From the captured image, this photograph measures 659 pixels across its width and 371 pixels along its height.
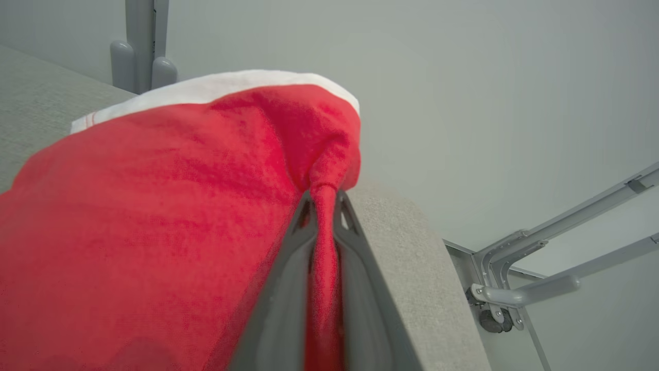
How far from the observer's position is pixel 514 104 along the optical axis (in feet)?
1.56

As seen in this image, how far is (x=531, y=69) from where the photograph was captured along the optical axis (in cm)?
42.6

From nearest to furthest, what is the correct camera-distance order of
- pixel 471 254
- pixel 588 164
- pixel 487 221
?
pixel 588 164 < pixel 487 221 < pixel 471 254

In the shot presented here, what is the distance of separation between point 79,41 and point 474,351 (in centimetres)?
67.4

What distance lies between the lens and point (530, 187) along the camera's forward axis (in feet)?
2.02

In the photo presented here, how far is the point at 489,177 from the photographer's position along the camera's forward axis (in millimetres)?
623

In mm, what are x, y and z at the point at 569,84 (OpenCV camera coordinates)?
(446, -181, 442)

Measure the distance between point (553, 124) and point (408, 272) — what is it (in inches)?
21.05

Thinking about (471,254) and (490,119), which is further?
(471,254)

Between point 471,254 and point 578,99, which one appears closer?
point 578,99

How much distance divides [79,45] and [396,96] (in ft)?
1.80

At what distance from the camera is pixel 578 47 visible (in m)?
0.40

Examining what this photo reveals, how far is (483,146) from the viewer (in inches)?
21.68

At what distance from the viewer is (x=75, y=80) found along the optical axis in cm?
19.7

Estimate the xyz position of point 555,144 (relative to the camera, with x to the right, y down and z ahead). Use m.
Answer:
(0.510, -0.084, 0.542)

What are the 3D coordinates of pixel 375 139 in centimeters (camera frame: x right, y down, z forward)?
(10.4, -9.2, 54.0)

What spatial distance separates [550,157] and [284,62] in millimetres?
623

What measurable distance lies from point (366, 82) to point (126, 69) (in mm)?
419

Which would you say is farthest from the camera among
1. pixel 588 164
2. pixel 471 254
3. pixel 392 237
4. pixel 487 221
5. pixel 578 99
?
pixel 471 254

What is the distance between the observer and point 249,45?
1.323ft

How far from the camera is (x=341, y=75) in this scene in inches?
17.24

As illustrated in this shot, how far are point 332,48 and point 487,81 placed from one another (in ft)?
0.93

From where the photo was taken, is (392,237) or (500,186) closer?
(392,237)
